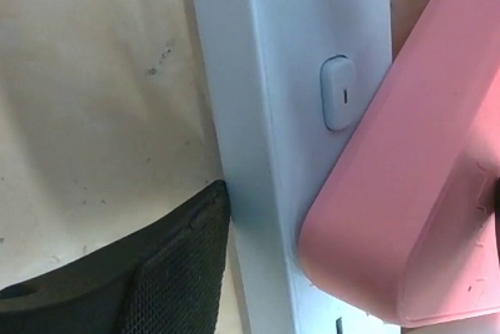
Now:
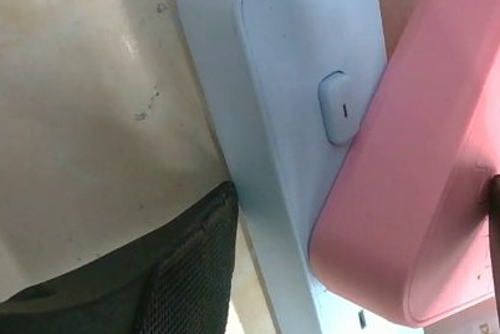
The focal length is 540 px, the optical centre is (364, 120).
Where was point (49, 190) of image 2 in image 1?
[58, 132]
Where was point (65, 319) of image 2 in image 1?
on the gripper
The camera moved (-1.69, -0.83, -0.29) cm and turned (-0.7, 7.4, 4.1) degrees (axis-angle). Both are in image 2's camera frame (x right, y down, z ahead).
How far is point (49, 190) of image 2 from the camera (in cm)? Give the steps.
Same point in image 1: (58, 132)
Lens distortion: small
Corrected for the turn = (58, 132) rotated by (0.7, -7.4, -4.1) degrees = (-40, 153)
Parallax in x = -40 - 49 = -89 px
Pixels from centre = -40 - 364 = -404 px
Depth = (focal length × move right - pixels from centre × move ahead) / parallax = (540 × (-1.69) - (-404) × (-0.29)) / (-89) = (-912.6 - 117.16) / (-89) = -1029.76 / (-89) = 11.6 cm
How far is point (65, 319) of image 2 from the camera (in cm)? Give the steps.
Same point in image 1: it moves with the camera, so can't triangulate
Depth ≈ 5.6 cm
